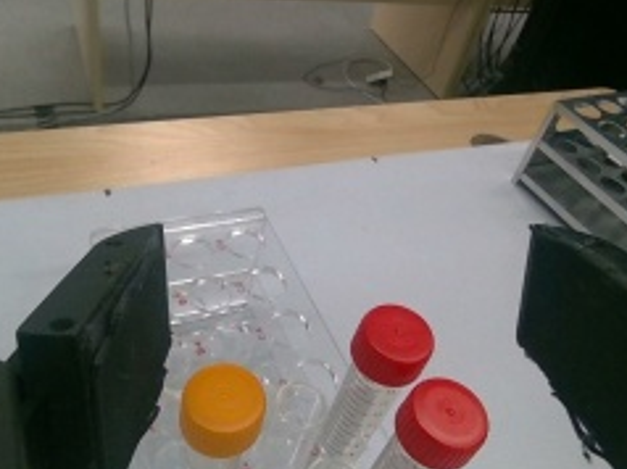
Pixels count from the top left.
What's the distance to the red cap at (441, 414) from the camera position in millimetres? 140 millimeters
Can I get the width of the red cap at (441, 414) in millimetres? 22 millimeters
